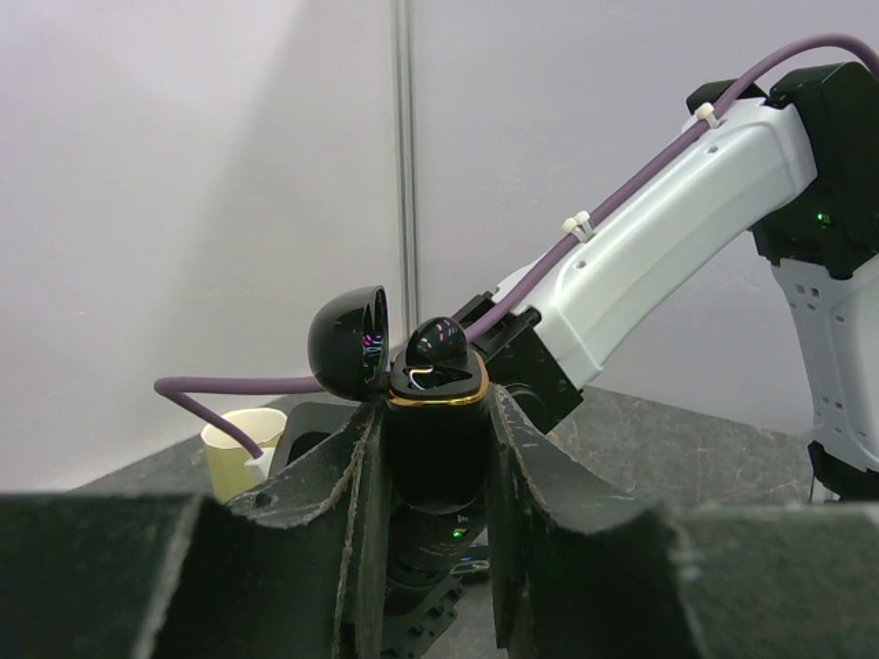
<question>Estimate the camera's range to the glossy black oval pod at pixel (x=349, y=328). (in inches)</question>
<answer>About 4.4 in.</answer>
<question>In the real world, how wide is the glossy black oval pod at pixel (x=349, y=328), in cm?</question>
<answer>About 1.8 cm.</answer>
